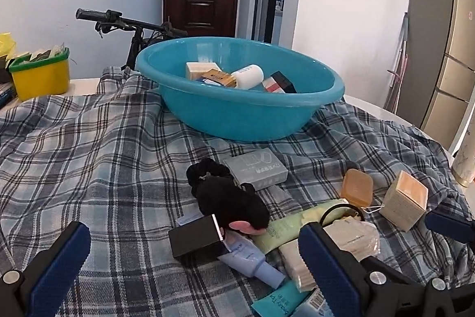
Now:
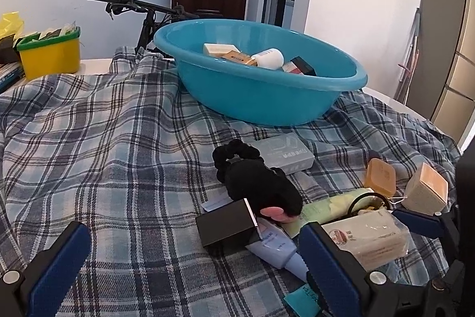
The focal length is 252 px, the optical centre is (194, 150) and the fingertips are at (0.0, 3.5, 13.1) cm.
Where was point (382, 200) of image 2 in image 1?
[356, 210]
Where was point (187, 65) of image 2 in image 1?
[165, 88]
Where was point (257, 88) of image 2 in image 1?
[233, 107]
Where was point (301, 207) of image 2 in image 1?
[268, 221]
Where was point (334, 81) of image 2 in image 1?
[310, 96]
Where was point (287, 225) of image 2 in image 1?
[256, 237]
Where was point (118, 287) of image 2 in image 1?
[98, 293]
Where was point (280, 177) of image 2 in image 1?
[248, 193]
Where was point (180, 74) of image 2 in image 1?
[162, 94]
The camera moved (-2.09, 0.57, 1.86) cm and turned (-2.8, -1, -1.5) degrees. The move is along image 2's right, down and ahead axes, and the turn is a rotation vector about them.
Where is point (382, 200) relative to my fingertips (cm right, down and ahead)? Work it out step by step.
In image 1: (356, 210)
Lens distortion: too large to triangulate
Depth ~ 20.3 cm
Right of the camera ~ 19.4 cm
Down from the camera ~ 5.2 cm
From the fingertips = (right, down, depth) - fingertips = (19.4, 5.2, 20.3) - (0.0, 3.5, 13.1) = (19.4, 1.7, 7.2) cm
If I closed now, would that point be between the fingertips? no
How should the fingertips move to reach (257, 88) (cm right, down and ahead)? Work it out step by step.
In image 1: (233, 107)
Lens distortion: too large to triangulate
Depth ~ 27.2 cm
Right of the camera ~ 7.1 cm
Down from the camera ~ -7.0 cm
From the fingertips = (right, down, depth) - fingertips = (7.1, -7.0, 27.2) - (0.0, 3.5, 13.1) = (7.1, -10.5, 14.1) cm
If I closed now, would that point be between the fingertips? no
